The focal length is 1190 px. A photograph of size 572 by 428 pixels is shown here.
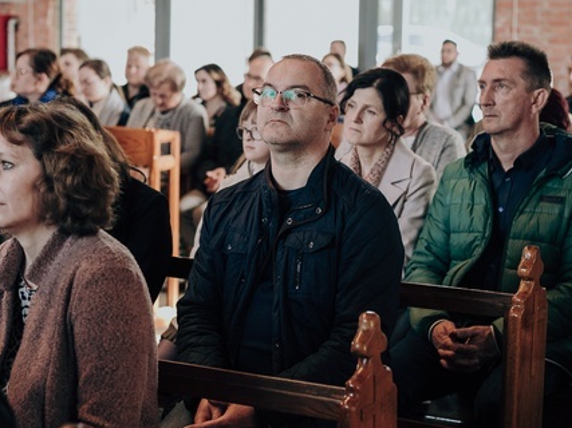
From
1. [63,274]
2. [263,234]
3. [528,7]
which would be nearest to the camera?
[63,274]

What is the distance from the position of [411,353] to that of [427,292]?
1.21 ft

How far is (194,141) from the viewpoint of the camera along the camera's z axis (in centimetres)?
742

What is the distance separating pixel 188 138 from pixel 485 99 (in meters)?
3.89

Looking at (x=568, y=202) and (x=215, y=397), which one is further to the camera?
(x=568, y=202)

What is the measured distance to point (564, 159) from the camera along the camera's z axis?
11.7ft

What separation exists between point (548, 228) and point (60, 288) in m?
1.75

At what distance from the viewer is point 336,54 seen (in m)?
10.1

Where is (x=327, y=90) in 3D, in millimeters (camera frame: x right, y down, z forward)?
(105, -315, 3010)

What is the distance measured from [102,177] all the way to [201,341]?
2.24ft

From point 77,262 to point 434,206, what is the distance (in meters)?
1.76

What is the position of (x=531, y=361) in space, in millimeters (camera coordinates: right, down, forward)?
(620, 374, 3021)

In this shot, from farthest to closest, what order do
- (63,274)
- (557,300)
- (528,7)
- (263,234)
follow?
(528,7), (557,300), (263,234), (63,274)

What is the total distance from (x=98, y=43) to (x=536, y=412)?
9504 millimetres

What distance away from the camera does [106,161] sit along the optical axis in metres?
2.40

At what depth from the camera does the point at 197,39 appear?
11469 mm

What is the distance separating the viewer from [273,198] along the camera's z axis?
2.90 m

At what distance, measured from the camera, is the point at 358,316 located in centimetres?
277

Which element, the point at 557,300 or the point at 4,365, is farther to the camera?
the point at 557,300

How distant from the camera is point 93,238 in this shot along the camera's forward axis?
229cm

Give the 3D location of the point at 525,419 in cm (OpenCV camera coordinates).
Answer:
(61, 53, 306)

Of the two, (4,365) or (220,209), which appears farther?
(220,209)

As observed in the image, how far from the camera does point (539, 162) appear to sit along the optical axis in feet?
11.8
